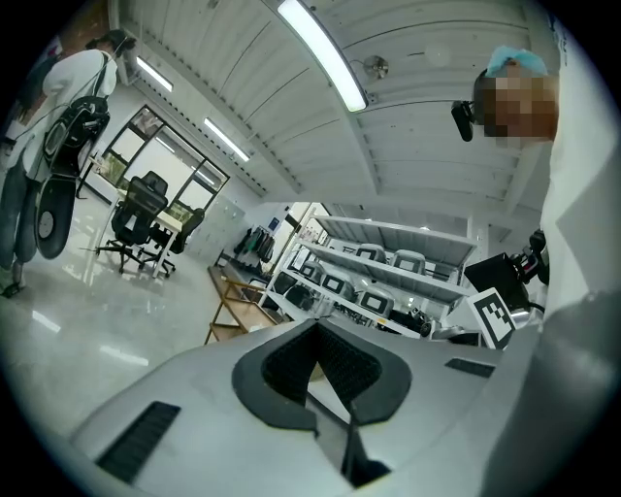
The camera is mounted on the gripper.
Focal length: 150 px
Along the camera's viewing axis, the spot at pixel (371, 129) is 143 centimetres out.
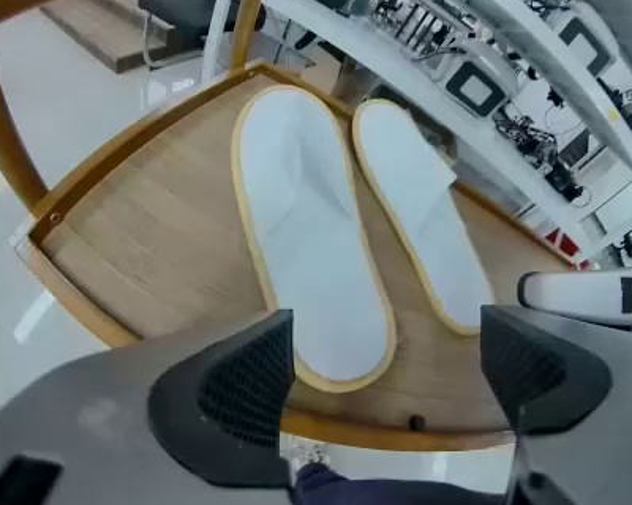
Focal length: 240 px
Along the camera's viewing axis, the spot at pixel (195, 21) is 72 centimetres out.
